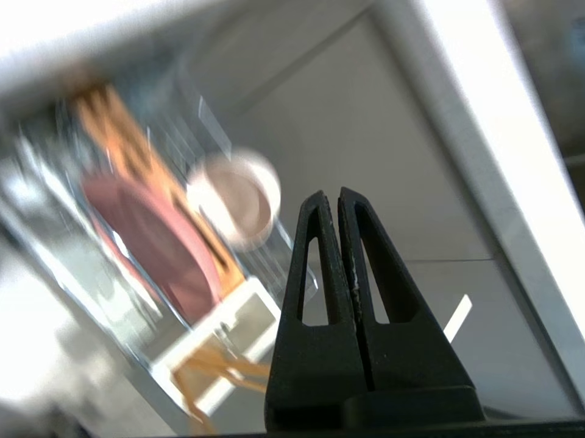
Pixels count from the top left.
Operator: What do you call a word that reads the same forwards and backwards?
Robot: A palindrome
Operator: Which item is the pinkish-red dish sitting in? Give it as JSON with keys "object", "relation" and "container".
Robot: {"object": "pinkish-red dish", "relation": "in", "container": "wire rack"}
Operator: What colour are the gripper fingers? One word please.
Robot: Black
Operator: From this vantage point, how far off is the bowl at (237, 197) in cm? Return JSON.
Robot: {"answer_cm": 56}
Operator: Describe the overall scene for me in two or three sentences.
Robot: A black two-finger gripper is in the foreground, pointing toward a wire rack holding a reddish dish, a small pale round cup or bowl and some orange-brown items. Behind it are large plain grey panels, with a bright white strip running along the right side. The view is tilted and the rack area is blurry.
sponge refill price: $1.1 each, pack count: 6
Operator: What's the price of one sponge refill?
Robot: $1.1 each
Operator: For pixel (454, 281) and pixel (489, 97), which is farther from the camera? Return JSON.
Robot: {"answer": "pixel (454, 281)"}
